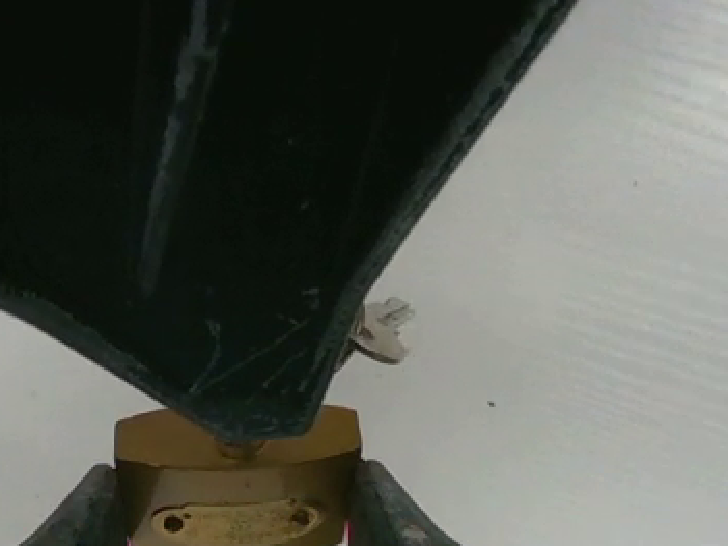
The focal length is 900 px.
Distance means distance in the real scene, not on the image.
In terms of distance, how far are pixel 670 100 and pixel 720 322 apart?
0.225 ft

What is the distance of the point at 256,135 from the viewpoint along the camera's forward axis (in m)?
0.075

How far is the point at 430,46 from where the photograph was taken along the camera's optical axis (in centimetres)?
6.9

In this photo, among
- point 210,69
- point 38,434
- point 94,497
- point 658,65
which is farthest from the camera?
point 38,434

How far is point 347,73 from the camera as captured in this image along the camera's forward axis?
72 millimetres

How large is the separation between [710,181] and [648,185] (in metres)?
0.017

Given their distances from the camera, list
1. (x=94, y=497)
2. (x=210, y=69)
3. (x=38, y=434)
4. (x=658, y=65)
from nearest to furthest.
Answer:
(x=210, y=69) → (x=94, y=497) → (x=658, y=65) → (x=38, y=434)

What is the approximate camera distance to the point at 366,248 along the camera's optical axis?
0.292 ft

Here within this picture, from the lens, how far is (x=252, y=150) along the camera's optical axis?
0.250ft

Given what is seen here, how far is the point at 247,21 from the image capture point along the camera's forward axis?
0.211ft

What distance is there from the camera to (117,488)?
123 mm

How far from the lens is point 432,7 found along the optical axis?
6.7 centimetres

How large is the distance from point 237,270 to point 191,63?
0.026 metres

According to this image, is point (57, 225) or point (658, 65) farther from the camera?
point (658, 65)

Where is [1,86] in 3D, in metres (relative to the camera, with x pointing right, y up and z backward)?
(-0.027, 0.014, -0.066)

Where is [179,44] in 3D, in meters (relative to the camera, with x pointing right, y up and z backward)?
(-0.014, 0.017, -0.066)

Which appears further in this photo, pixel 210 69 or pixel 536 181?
pixel 536 181

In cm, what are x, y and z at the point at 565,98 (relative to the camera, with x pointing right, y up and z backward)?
(6.1, 5.3, -29.3)

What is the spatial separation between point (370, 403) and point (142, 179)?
244 mm

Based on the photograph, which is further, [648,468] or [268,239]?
[648,468]

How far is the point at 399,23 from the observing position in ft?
0.223

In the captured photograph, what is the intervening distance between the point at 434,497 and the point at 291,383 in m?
0.219

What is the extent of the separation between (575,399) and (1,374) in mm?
221
